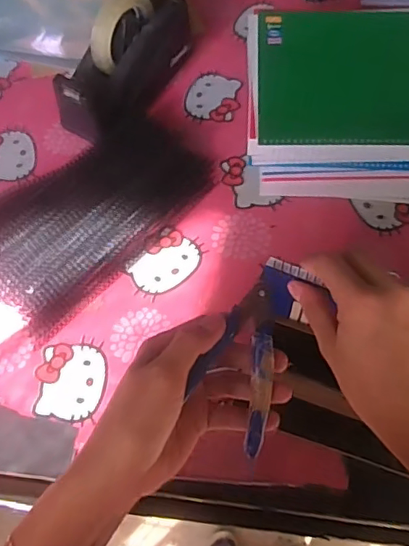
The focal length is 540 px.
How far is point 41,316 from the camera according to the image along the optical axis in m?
0.611

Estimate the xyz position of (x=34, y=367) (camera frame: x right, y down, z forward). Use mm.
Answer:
(-179, 98, 595)

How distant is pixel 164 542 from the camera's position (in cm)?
134.3

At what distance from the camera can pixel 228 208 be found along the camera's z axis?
0.661 m

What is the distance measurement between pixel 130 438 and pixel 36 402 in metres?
0.282

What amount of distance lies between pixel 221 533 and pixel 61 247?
101.0 cm

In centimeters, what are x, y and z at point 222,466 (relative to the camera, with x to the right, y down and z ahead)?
(2.0, 18.8, 54.6)

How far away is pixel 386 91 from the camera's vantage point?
0.594 meters

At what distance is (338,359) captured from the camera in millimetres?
348

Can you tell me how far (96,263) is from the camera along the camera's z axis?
0.627 metres

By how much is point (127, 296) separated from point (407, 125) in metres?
0.361

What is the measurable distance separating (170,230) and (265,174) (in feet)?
0.425

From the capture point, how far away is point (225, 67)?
748 millimetres

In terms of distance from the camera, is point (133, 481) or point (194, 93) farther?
point (194, 93)

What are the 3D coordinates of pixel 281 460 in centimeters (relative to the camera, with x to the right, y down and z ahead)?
(7.6, 18.2, 54.4)

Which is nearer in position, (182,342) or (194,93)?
(182,342)

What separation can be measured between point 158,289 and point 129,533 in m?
0.947

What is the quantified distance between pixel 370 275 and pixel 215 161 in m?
0.382

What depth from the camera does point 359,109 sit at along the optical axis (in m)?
0.588

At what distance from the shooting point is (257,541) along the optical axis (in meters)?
1.352
